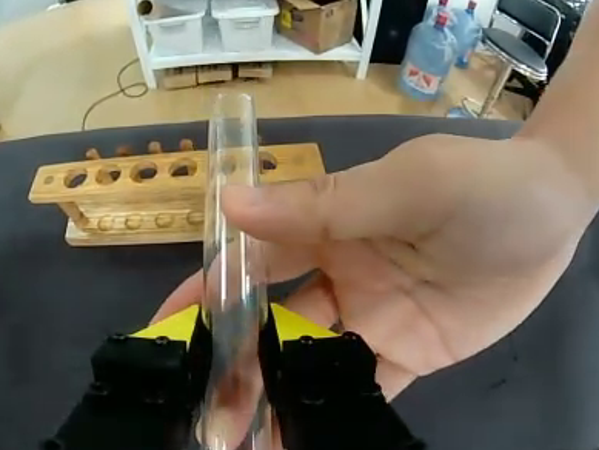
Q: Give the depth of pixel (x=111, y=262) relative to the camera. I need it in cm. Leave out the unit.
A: 26.8
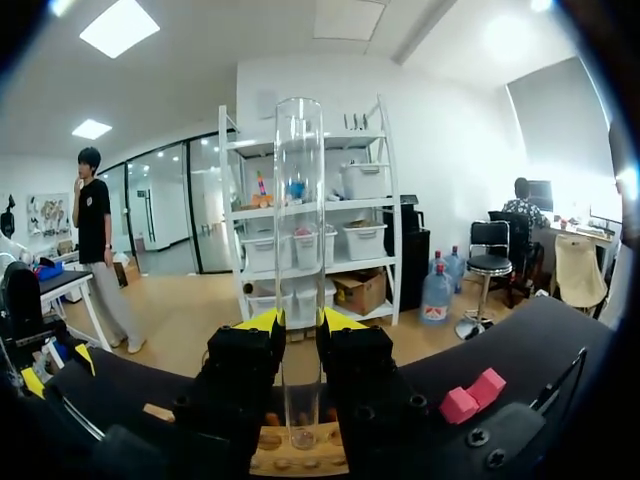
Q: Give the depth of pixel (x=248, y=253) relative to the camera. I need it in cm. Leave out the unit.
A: 132.4
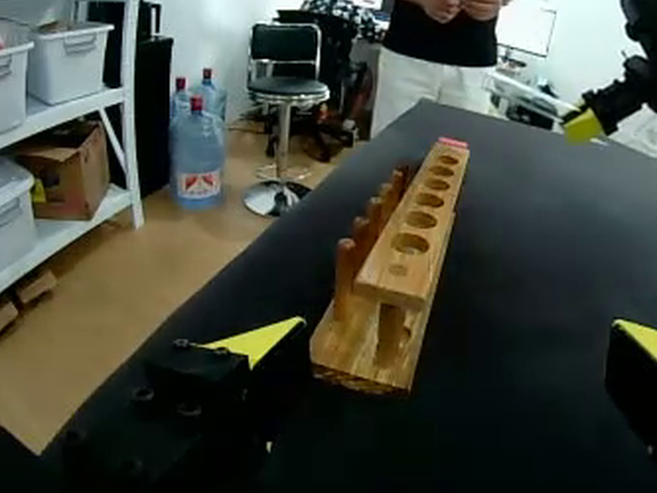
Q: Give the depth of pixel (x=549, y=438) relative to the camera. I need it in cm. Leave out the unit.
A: 20.7
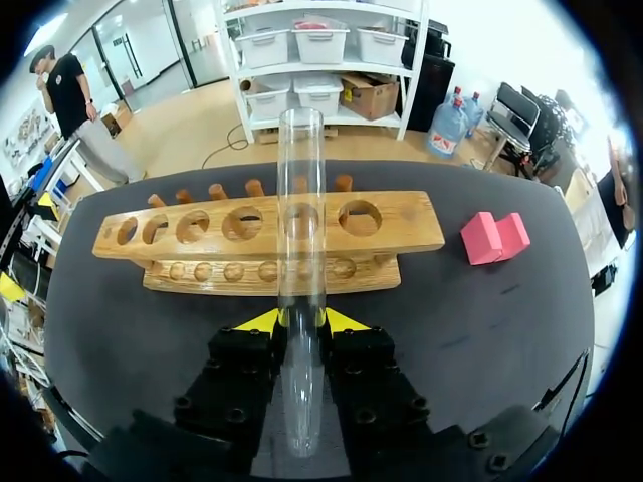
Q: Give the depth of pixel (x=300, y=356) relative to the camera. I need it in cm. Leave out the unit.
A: 8.6
